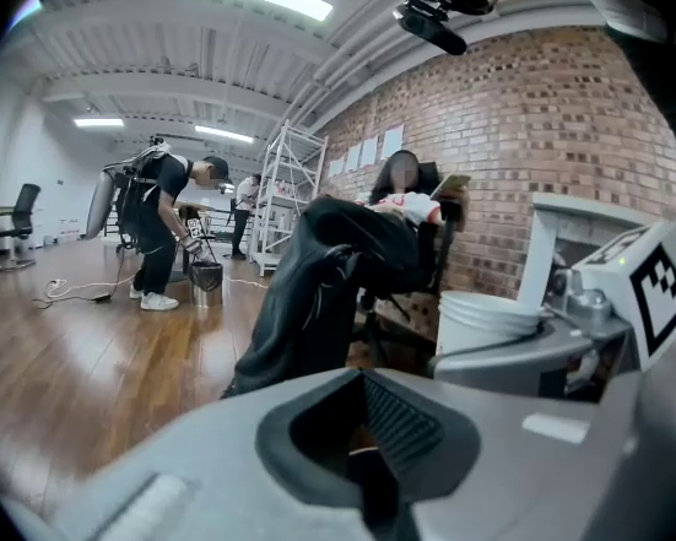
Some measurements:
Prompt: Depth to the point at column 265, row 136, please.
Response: 144.6 in

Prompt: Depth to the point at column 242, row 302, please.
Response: 51.8 in

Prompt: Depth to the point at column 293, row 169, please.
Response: 86.4 in

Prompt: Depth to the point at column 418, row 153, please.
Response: 42.1 in

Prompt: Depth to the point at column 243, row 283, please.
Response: 69.1 in

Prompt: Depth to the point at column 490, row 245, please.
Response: 28.4 in

